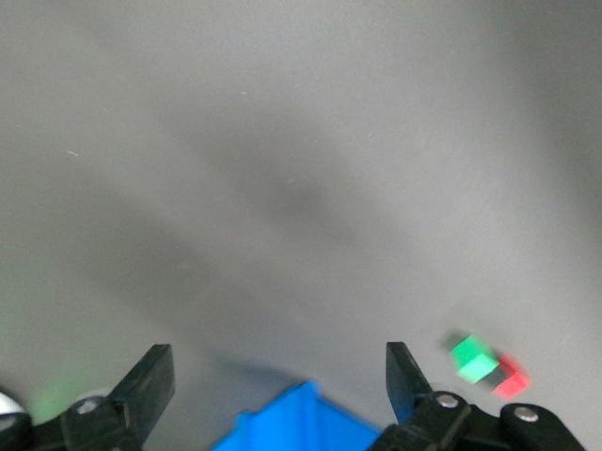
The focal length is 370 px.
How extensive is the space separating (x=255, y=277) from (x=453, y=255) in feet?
0.77

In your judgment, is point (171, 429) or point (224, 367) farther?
point (171, 429)

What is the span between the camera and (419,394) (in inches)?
4.48

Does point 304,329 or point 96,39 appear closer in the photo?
point 96,39

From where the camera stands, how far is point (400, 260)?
16.88 inches

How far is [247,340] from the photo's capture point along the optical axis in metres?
0.48

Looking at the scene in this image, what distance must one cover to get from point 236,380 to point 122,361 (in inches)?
6.11

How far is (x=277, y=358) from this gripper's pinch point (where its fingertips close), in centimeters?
35.3

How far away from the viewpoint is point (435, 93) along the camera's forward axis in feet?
1.11

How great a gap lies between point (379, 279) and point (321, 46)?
26.4 centimetres

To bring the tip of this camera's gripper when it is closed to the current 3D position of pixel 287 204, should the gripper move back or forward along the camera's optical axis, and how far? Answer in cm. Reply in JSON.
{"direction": "forward", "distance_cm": 22.4}

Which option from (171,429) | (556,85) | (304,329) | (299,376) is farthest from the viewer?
(171,429)

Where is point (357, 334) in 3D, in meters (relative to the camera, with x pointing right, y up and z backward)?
(0.071, -0.138, -0.482)

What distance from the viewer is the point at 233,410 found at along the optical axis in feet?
1.79

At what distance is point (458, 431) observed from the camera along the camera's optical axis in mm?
94

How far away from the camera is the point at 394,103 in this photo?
13.51 inches

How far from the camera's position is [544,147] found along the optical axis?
36.9 cm

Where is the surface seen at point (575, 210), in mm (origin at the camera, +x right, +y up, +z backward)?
(305, 21, -406)

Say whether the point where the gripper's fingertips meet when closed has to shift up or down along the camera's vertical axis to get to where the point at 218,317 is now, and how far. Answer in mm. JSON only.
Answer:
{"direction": "down", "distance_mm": 48}

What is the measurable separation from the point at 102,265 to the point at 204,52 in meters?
0.26

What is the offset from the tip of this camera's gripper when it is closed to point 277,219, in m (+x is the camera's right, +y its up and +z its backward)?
(-0.019, 0.073, -0.232)

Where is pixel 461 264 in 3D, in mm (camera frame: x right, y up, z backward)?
(189, -42, -436)

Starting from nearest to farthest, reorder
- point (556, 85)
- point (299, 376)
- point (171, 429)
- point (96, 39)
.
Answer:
point (96, 39) < point (556, 85) < point (299, 376) < point (171, 429)

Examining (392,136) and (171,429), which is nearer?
(392,136)

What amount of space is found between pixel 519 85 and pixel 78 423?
404 mm

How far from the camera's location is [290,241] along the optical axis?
411mm

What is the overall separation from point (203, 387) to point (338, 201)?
1.113ft
